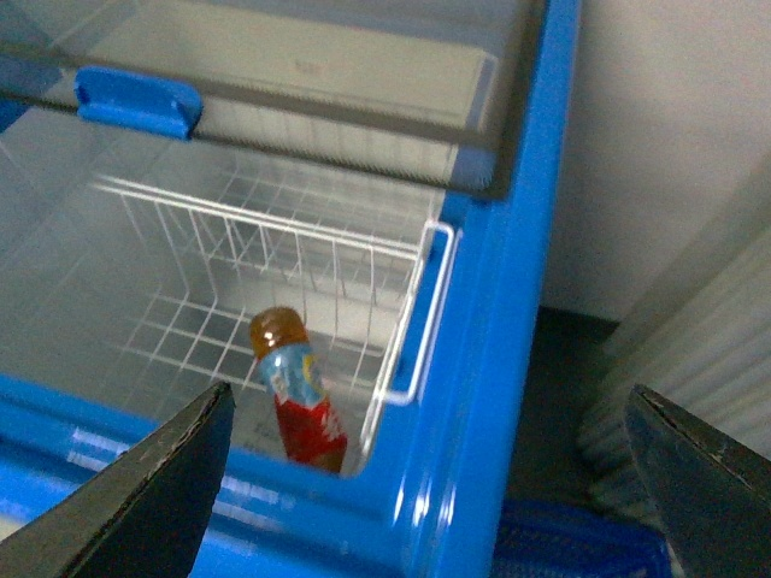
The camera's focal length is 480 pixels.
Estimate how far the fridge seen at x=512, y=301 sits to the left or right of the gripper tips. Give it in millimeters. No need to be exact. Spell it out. right: sixty-one millimetres
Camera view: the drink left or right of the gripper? left
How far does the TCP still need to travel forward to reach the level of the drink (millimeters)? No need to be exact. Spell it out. two hundred eighty-one millimetres
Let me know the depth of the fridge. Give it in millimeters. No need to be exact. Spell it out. two hundred sixty-five millimetres
